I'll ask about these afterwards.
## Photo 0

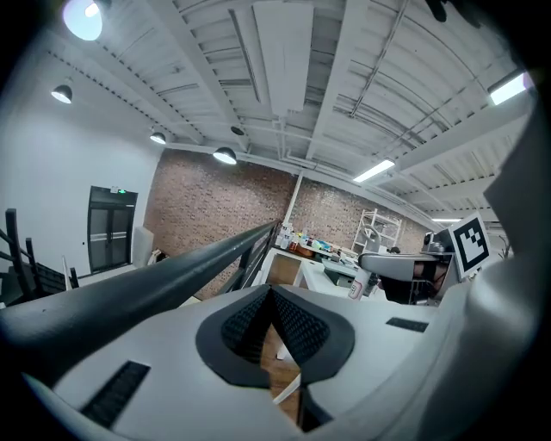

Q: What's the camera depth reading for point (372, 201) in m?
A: 3.47
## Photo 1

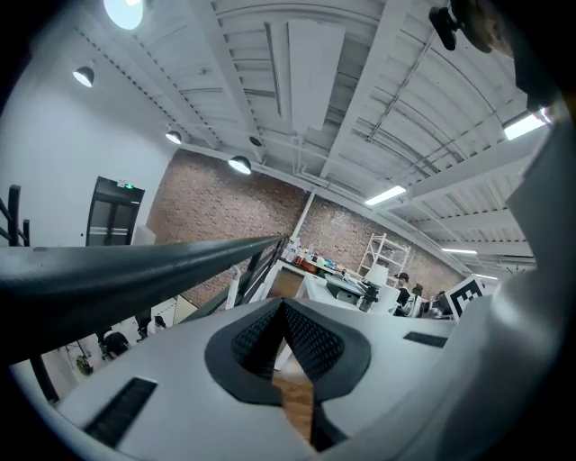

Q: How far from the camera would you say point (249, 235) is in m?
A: 3.86
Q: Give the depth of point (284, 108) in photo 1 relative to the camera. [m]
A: 1.61
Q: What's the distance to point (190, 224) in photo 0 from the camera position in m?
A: 3.88
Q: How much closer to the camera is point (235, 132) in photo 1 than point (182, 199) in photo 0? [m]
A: 0.71
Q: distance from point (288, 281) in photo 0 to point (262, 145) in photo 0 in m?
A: 3.78
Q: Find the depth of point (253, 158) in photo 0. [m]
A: 3.74
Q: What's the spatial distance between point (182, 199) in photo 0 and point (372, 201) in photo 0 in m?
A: 6.26
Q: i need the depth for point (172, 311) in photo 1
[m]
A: 3.25
